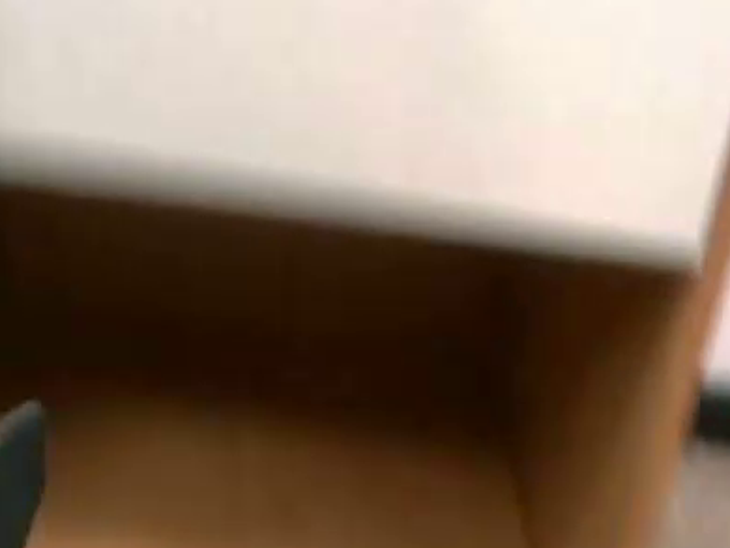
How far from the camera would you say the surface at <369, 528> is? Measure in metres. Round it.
0.54
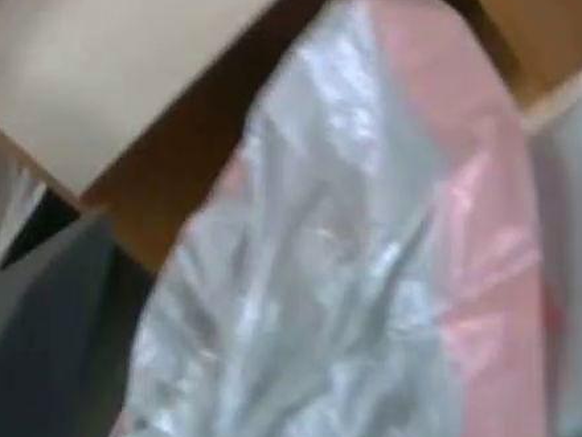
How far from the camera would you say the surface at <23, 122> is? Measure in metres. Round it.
0.54
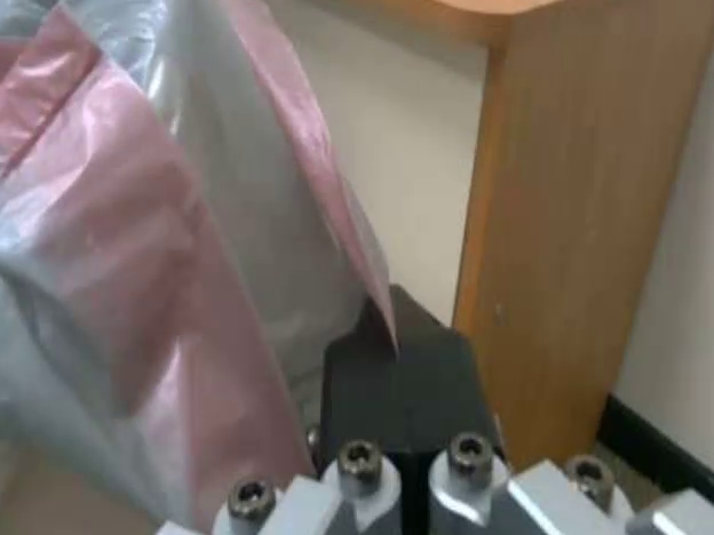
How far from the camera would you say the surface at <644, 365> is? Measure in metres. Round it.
0.65
